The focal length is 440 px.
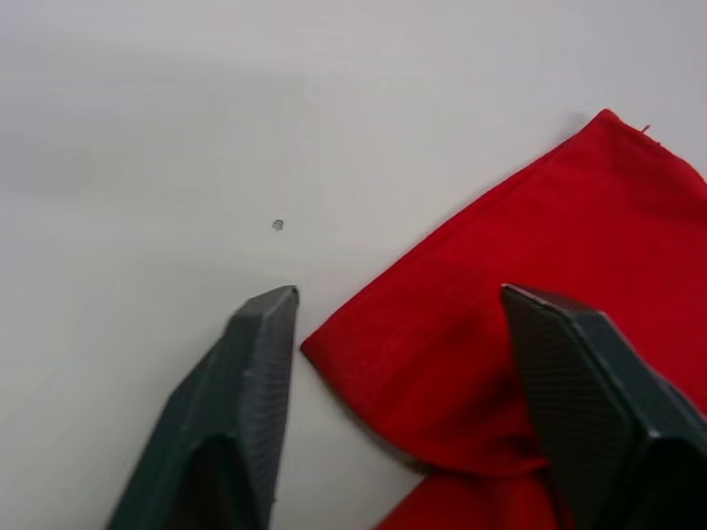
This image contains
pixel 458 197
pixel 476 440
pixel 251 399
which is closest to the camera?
pixel 251 399

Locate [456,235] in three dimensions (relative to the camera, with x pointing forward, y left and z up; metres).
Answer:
(0.117, -0.028, 0.008)

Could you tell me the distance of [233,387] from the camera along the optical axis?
2.42 inches

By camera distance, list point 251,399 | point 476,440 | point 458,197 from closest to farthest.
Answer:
1. point 251,399
2. point 476,440
3. point 458,197

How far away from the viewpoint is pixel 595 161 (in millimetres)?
132

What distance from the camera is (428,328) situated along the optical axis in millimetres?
96

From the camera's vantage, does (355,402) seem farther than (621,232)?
No

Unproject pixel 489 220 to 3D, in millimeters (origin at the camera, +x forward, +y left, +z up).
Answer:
(120, -38, 12)

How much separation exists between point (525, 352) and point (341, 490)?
48 mm

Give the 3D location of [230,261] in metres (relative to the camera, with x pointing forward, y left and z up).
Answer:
(0.106, 0.030, 0.001)

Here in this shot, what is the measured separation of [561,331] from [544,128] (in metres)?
0.088

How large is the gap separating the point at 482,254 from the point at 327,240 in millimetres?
41

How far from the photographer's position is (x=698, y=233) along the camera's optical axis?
0.126 metres

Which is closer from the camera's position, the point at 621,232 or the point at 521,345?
the point at 521,345

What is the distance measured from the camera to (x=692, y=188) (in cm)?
12.7

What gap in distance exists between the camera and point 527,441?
3.37 inches

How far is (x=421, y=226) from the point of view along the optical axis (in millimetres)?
117

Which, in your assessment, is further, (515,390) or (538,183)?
(538,183)

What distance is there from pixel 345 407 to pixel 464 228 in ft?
0.190

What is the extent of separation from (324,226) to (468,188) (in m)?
0.043

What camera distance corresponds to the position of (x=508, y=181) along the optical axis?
12.6 cm

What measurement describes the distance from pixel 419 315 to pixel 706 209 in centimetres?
9.8

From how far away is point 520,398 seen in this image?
0.293 feet
